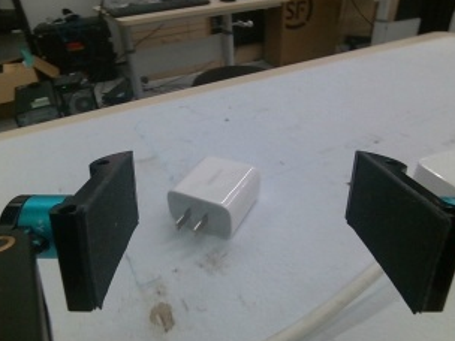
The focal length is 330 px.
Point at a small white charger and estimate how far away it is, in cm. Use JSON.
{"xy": [216, 193], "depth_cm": 20.3}
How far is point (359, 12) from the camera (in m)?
2.492
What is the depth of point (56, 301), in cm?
17.9
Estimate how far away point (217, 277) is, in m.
0.185
